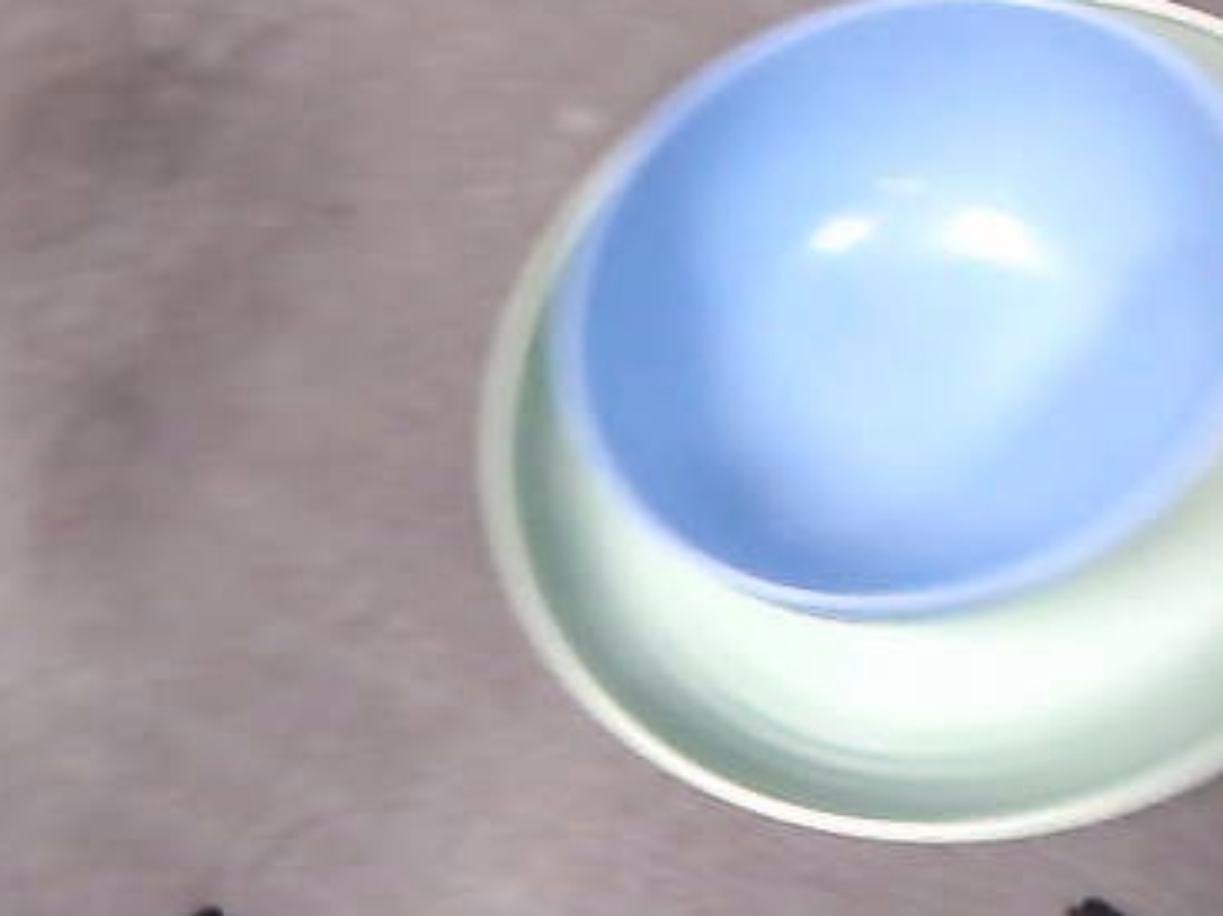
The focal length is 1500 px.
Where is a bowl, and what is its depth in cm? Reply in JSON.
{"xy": [908, 301], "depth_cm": 36.0}
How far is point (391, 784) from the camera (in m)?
0.348
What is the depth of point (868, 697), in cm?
32.3
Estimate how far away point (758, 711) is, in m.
0.328
